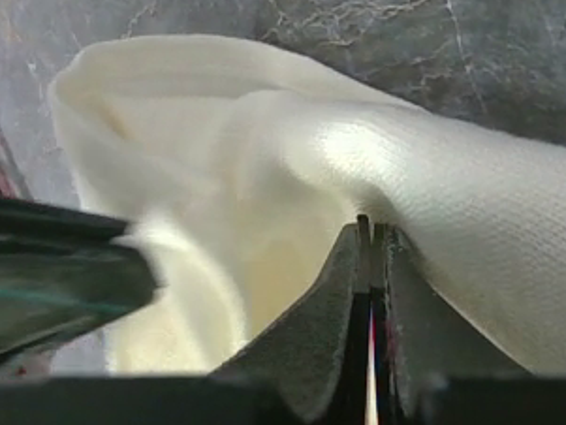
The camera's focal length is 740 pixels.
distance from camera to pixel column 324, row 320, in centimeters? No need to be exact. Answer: 10
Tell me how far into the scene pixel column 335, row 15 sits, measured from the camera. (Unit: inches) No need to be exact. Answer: 6
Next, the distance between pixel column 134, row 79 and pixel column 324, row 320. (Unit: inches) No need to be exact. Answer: 4
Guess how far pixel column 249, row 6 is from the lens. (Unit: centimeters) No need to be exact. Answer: 16
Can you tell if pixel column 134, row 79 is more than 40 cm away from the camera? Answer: no
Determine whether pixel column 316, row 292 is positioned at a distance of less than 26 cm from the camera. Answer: yes
